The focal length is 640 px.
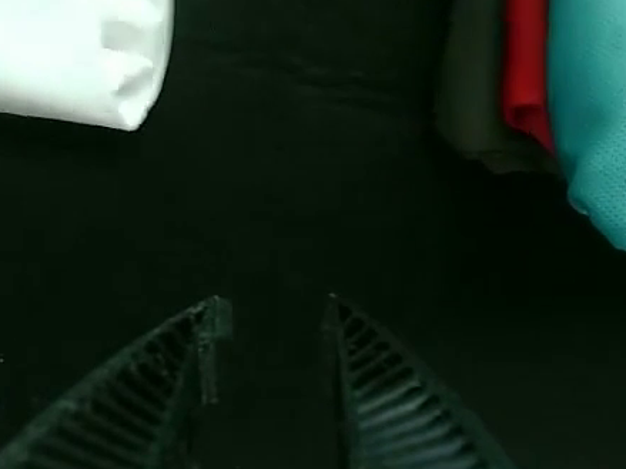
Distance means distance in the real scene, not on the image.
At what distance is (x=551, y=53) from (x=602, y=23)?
17 mm

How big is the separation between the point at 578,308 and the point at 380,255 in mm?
87

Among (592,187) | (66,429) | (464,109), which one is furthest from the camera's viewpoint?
(464,109)

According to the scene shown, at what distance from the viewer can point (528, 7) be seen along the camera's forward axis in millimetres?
214

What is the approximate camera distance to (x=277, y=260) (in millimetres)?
251

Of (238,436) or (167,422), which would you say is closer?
(167,422)

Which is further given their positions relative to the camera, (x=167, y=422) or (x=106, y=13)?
(x=106, y=13)

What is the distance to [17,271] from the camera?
234 mm

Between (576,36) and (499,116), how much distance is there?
1.74 inches

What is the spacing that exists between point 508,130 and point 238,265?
4.35 inches

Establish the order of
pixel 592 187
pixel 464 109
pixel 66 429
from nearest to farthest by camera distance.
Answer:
pixel 66 429 → pixel 592 187 → pixel 464 109

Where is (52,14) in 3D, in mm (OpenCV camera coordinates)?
(-85, -72, 205)

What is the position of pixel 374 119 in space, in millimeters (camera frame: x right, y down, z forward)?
(24, -45, 252)

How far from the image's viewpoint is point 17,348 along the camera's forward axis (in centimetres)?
23.6

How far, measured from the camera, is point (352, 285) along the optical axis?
257mm

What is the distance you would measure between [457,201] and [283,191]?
70 mm

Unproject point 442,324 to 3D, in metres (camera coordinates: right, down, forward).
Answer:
(0.052, 0.036, 0.265)

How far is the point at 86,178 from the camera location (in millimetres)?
235

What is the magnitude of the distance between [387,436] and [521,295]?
191mm

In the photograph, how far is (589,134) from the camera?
187 millimetres

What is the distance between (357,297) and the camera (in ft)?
0.85

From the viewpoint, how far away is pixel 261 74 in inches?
9.57

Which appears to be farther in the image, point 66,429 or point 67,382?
point 67,382
